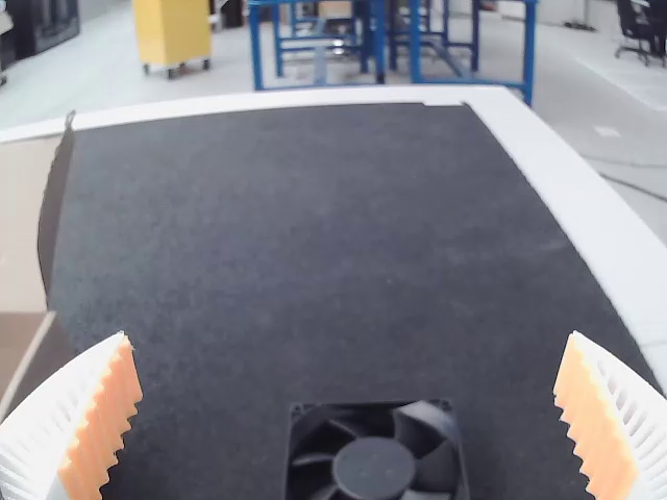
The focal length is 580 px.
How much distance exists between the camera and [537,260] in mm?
493

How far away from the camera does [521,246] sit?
0.515 m

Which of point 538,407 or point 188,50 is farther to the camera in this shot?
point 188,50

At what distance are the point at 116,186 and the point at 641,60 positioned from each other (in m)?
7.054

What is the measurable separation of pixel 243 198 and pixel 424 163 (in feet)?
0.751

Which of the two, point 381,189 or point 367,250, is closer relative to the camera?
point 367,250

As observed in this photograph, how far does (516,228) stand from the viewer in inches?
21.50

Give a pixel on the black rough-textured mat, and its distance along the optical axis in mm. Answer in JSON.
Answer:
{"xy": [314, 230], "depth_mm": 555}

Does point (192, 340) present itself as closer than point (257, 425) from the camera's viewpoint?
No

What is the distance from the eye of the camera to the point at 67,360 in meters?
0.309

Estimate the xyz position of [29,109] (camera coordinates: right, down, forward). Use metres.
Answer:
(-2.796, -1.372, 4.246)

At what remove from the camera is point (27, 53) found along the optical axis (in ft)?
20.573

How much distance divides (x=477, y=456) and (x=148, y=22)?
492.7cm

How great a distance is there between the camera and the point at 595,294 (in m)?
0.445

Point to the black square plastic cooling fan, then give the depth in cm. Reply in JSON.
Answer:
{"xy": [372, 456], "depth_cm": 28.3}

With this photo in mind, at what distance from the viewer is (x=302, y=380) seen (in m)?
0.375

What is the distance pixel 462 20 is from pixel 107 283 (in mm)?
6658

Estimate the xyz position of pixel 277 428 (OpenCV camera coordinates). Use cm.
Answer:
(-3.9, 10.2, 33.8)

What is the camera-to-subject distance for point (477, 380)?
0.366 metres
